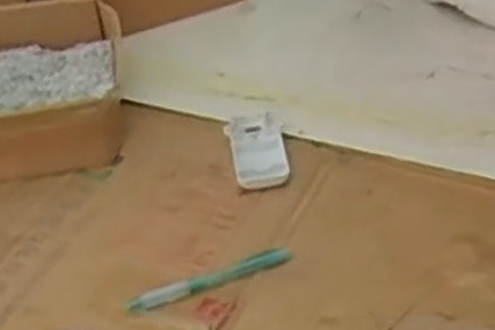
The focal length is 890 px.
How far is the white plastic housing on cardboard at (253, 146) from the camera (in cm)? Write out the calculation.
Edges: (248, 116), (265, 189)
Real size parallel to the image plane ≈ 6.6 cm
Size in the image = √((265 − 248)² + (189 − 116)²) = 75 px
Distance from the camera = focal length × real size / size in the image = 890 × 6.6 / 75 = 78.3 cm
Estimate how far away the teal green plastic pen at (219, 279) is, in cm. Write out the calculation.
Edges: (127, 309), (290, 252)
Real size parallel to the image plane ≈ 13.2 cm
Size in the image = √((290 − 127)² + (309 − 252)²) = 173 px
Distance from the camera = focal length × real size / size in the image = 890 × 13.2 / 173 = 67.9 cm
